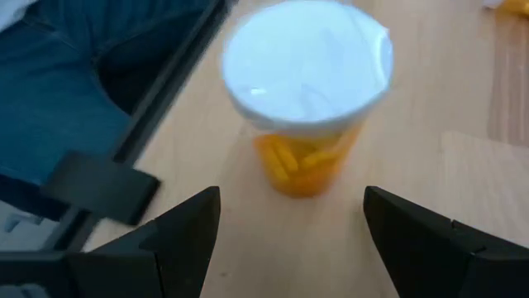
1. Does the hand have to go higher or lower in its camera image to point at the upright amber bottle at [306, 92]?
up
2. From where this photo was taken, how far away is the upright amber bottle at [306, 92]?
0.066 m
